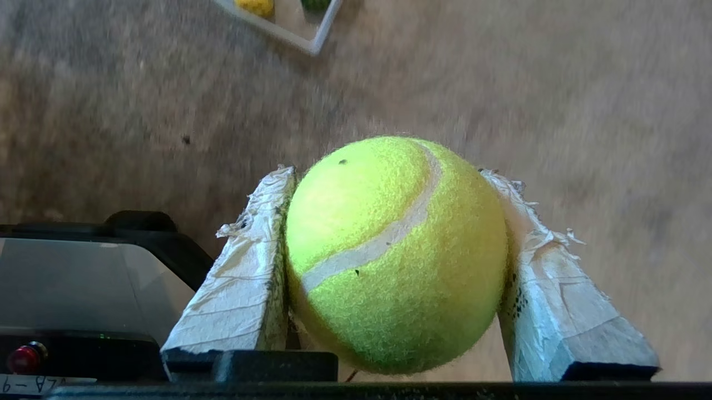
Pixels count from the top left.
Estimate depth: point column 54, row 65. Answer in centimeters.
It's roughly 58.5 cm from the lens.
Estimate depth: point column 594, row 203. Answer in centimeters.
It's roughly 59.7 cm from the lens.
Estimate depth: point column 532, row 21. Answer in centimeters.
It's roughly 57.7 cm from the lens.
Estimate depth: point column 617, row 248. Answer in centimeters.
It's roughly 60.3 cm from the lens.
